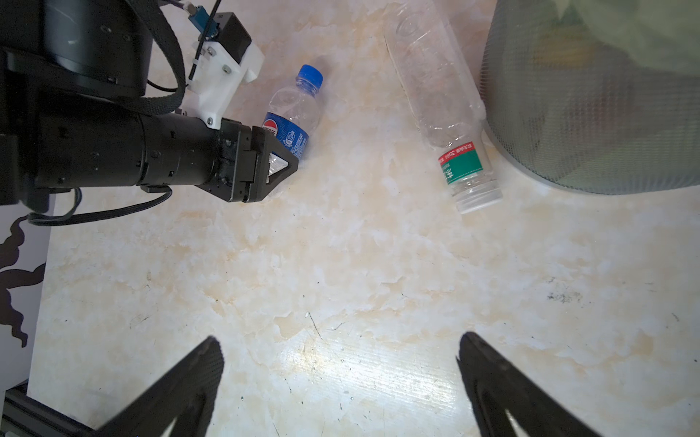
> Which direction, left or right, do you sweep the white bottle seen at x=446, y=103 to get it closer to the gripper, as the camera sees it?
Left
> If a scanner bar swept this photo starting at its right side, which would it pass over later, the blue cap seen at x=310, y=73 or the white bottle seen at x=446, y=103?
The blue cap
